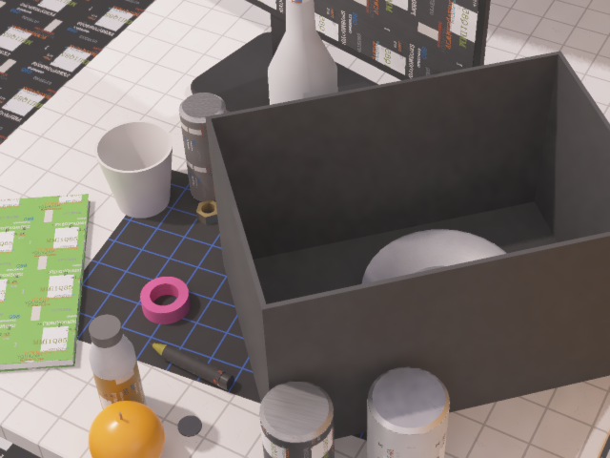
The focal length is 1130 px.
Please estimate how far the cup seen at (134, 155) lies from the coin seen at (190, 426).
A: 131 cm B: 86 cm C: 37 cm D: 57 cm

C: 37 cm

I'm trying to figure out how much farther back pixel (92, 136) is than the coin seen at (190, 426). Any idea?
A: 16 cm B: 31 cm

B: 31 cm

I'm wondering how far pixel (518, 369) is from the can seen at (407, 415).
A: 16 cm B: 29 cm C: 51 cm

A: 16 cm

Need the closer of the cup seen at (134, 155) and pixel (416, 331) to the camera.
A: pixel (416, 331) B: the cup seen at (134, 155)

A: pixel (416, 331)

